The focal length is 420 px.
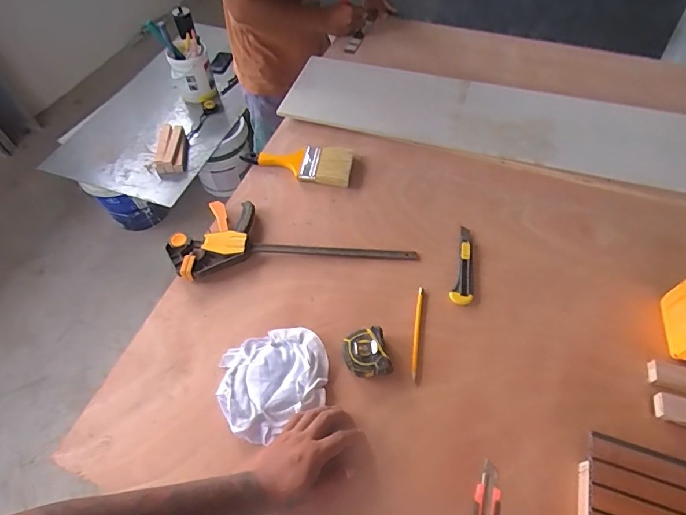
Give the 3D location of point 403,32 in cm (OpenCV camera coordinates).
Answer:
(17.2, -63.9, 119.7)

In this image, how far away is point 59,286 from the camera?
5.887 feet

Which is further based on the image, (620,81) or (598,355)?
(620,81)

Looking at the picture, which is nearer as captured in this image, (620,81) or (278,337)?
(278,337)

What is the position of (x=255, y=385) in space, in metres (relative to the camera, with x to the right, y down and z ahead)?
(-0.132, 0.194, 0.640)

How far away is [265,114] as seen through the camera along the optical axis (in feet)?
4.69

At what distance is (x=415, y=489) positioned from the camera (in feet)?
1.88

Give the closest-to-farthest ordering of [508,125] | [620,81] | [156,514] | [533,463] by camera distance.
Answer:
[156,514]
[533,463]
[508,125]
[620,81]

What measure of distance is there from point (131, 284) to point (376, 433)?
1554mm

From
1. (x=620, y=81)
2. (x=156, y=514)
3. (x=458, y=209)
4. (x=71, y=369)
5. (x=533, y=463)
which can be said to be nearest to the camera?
(x=156, y=514)

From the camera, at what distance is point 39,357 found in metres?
1.69

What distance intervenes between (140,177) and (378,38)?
3.712 feet

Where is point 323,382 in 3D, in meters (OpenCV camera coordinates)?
(-0.031, 0.192, 0.644)

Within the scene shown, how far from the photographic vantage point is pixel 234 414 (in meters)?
0.62

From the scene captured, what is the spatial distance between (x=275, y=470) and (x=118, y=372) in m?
0.32

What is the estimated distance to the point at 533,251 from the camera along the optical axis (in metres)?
0.78

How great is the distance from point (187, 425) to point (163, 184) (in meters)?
1.32

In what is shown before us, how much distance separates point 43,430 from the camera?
153.8 cm

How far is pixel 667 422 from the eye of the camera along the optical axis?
60.5 centimetres

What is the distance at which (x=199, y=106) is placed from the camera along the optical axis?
2.04 meters

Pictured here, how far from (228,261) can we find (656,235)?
0.80 meters

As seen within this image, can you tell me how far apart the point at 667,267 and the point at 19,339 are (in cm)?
216.9

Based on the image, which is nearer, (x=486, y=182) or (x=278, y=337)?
(x=278, y=337)
